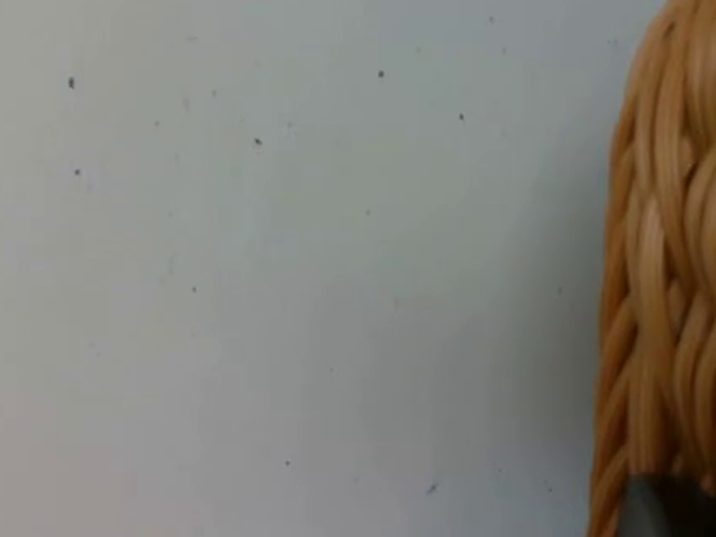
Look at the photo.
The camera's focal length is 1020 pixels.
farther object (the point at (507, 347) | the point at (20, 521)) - The point at (507, 347)
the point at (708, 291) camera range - 0.14 m
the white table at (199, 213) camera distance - 0.19 m
